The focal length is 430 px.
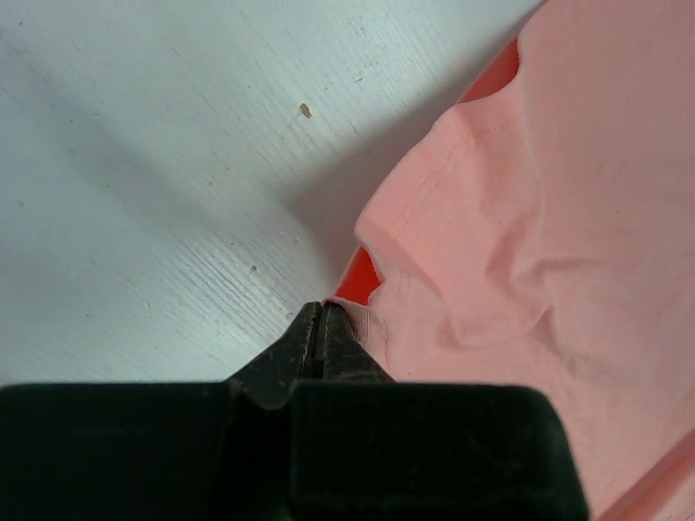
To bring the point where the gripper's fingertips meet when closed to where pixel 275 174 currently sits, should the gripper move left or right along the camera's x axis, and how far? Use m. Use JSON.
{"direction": "left", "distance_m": 0.025}

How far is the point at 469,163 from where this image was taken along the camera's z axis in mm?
207

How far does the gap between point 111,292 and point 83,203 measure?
4.3cm

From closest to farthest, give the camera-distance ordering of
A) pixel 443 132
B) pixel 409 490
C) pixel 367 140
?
pixel 409 490 → pixel 443 132 → pixel 367 140

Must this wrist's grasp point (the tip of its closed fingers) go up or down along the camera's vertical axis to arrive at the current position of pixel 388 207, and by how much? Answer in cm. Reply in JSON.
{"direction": "up", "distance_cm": 4.1}

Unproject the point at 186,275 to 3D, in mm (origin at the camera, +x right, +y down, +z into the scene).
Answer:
(-74, 5, 205)

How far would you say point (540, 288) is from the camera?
267 millimetres

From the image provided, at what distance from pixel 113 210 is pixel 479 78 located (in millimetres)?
181

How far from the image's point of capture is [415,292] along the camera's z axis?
0.750 feet

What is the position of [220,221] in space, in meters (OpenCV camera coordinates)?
(-0.056, -0.020, 0.201)

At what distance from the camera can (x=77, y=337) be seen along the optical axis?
0.653ft

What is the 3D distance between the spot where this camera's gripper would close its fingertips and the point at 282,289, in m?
0.08

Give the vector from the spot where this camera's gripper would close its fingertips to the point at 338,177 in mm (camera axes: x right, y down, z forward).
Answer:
(5, -60, 63)

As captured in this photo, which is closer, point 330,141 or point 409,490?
point 409,490

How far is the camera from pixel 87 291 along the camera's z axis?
193mm

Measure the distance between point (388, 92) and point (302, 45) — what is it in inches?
1.82

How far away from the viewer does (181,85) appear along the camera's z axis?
17.6cm

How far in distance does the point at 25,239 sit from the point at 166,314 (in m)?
0.07

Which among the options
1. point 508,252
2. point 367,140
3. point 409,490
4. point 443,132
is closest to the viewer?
point 409,490

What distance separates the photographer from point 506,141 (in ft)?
0.70

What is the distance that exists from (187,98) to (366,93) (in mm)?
81

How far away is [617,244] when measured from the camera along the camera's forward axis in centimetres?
27.5

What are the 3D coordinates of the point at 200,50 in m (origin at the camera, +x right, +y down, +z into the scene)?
(-0.057, -0.088, 0.174)

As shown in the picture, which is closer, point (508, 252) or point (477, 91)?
point (477, 91)

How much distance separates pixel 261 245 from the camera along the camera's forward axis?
0.696 feet

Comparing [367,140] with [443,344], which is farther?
[443,344]

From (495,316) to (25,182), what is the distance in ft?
0.83
